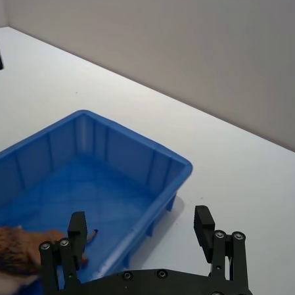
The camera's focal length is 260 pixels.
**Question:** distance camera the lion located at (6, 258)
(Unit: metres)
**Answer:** 0.200

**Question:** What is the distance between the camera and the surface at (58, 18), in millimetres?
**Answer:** 690

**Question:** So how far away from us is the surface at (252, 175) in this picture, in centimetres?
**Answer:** 41.8

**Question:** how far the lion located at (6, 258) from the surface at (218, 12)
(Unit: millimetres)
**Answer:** 481

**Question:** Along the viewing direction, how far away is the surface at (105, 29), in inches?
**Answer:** 24.3

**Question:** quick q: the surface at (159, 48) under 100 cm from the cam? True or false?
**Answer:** True

